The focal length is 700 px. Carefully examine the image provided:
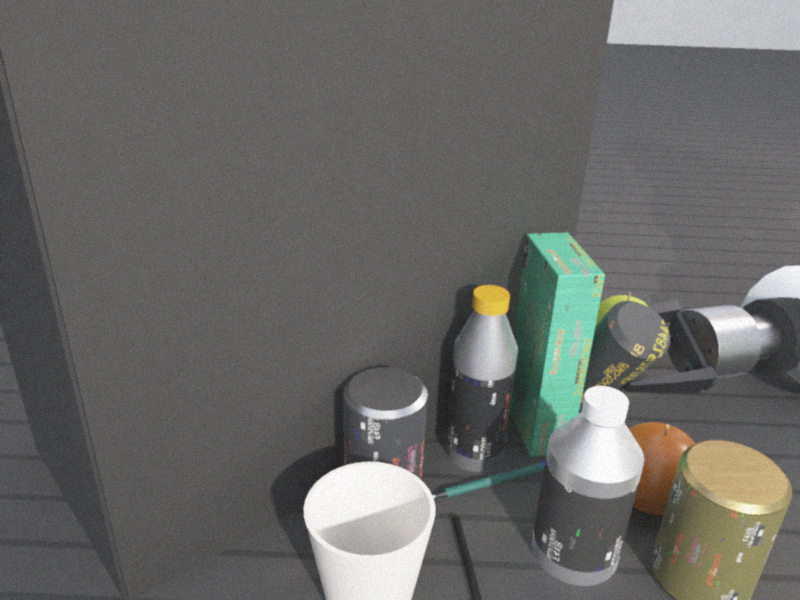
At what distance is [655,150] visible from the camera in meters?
1.573

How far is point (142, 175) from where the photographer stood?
15.61 inches

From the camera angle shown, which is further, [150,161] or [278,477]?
[278,477]

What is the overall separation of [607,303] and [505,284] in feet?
0.655

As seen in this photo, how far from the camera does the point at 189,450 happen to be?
1.629ft

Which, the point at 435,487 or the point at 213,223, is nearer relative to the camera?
the point at 213,223

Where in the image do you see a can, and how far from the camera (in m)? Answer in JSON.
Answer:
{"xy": [719, 522], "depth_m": 0.479}

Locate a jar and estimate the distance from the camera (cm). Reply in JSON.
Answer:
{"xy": [625, 345], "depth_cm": 60.7}

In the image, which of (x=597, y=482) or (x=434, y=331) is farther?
(x=434, y=331)

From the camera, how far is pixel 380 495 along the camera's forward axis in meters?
0.528

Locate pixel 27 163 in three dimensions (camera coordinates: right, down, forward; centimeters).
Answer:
(-18.8, -6.9, 35.5)

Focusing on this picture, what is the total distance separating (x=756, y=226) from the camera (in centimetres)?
119.5

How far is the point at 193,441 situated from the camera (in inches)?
19.51

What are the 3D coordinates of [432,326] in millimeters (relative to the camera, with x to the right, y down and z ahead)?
(29, 23, 621)

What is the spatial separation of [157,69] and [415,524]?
13.72 inches

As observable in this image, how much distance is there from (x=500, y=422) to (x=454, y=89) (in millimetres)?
289

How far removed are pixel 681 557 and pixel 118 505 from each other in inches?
15.74

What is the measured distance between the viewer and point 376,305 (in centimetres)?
56.4

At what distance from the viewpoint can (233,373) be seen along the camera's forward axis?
0.495m
